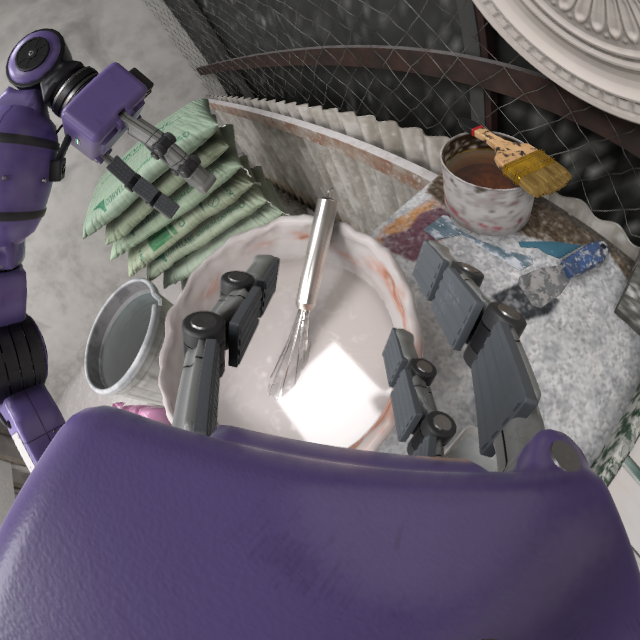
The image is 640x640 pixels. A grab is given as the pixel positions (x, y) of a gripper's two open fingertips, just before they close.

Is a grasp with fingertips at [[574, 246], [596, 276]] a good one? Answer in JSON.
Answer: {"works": true}

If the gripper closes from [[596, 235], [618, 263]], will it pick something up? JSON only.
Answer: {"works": false, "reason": "slips"}

